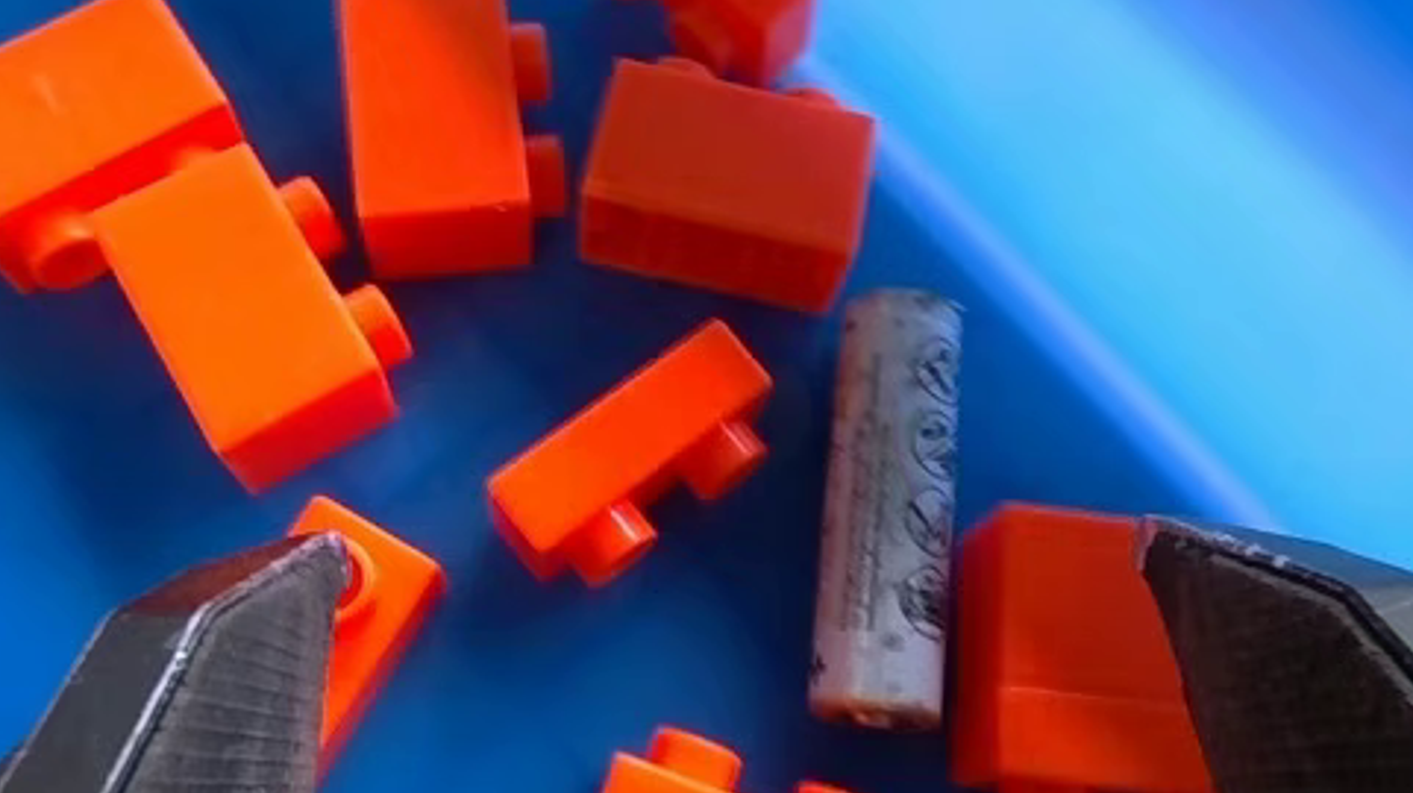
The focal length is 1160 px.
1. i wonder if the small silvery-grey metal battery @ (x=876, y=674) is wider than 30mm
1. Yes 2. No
2
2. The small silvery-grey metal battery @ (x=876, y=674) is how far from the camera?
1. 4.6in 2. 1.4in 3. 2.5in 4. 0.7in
1
